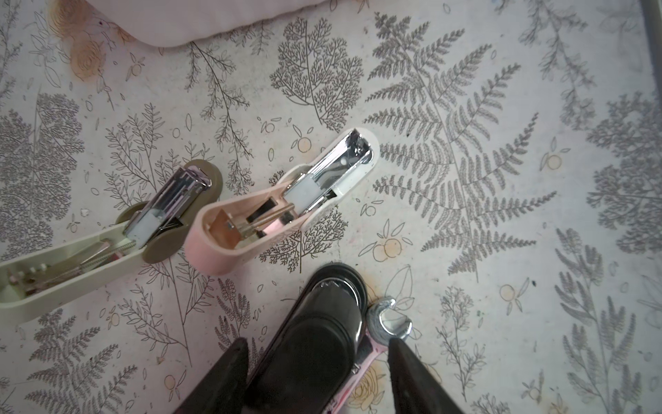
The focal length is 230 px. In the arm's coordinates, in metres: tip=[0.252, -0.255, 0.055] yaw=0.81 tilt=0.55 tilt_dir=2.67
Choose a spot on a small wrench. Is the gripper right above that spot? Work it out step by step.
Small wrench: at (377, 328)
Where the gripper would land: (319, 350)
Offset right in the image ≈ 0.025 m
Offset up in the image ≈ -0.008 m (as if seen from straight overhead; perspective puts the point's pixel above the landing spot)
Image right, in the arm's axes = (cos(yaw), sin(yaw)) = (cos(0.81), sin(0.81)) = (0.689, 0.724)
Image up, in the arm's axes = (-sin(yaw), cos(yaw)) = (-0.724, 0.689)
Move = offset right × image right + offset up × image up = 0.025 × (0.689, 0.724) + (-0.008) × (-0.724, 0.689) = (0.023, 0.013) m
Target = tip + move = (0.252, -0.255) + (0.023, 0.013) = (0.275, -0.242) m
Distance to move = √(0.023² + 0.013²) = 0.026 m
Lined up (within 0.02 m)? 0.026 ≥ 0.02, so no
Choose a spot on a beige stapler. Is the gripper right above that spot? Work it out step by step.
Beige stapler: at (107, 247)
Where the gripper would land: (319, 350)
Offset right in the image ≈ -0.120 m
Offset up in the image ≈ 0.039 m
Image right, in the arm's axes = (cos(yaw), sin(yaw)) = (cos(0.81), sin(0.81)) = (0.689, 0.724)
Image up, in the arm's axes = (-sin(yaw), cos(yaw)) = (-0.724, 0.689)
Move = offset right × image right + offset up × image up = -0.120 × (0.689, 0.724) + 0.039 × (-0.724, 0.689) = (-0.111, -0.060) m
Target = tip + move = (0.252, -0.255) + (-0.111, -0.060) = (0.141, -0.315) m
Distance to move = √((-0.111)² + (-0.060)²) = 0.126 m
Lined up (within 0.02 m)? 0.126 ≥ 0.02, so no
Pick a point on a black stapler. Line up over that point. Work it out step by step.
Black stapler: at (311, 333)
Where the gripper would land: (319, 350)
Offset right in the image ≈ 0.000 m
Offset up in the image ≈ 0.013 m
Image right, in the arm's axes = (cos(yaw), sin(yaw)) = (cos(0.81), sin(0.81)) = (0.689, 0.724)
Image up, in the arm's axes = (-sin(yaw), cos(yaw)) = (-0.724, 0.689)
Move = offset right × image right + offset up × image up = 0.000 × (0.689, 0.724) + 0.013 × (-0.724, 0.689) = (-0.009, 0.009) m
Target = tip + move = (0.252, -0.255) + (-0.009, 0.009) = (0.243, -0.246) m
Distance to move = √((-0.009)² + 0.009²) = 0.013 m
Lined up already (within 0.02 m)? 0.013 < 0.02, so yes
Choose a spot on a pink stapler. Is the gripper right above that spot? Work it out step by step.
Pink stapler: at (283, 211)
Where the gripper would land: (319, 350)
Offset right in the image ≈ -0.022 m
Offset up in the image ≈ 0.055 m
Image right, in the arm's axes = (cos(yaw), sin(yaw)) = (cos(0.81), sin(0.81)) = (0.689, 0.724)
Image up, in the arm's axes = (-sin(yaw), cos(yaw)) = (-0.724, 0.689)
Move = offset right × image right + offset up × image up = -0.022 × (0.689, 0.724) + 0.055 × (-0.724, 0.689) = (-0.055, 0.022) m
Target = tip + move = (0.252, -0.255) + (-0.055, 0.022) = (0.197, -0.233) m
Distance to move = √((-0.055)² + 0.022²) = 0.059 m
Lined up (within 0.02 m)? 0.059 ≥ 0.02, so no
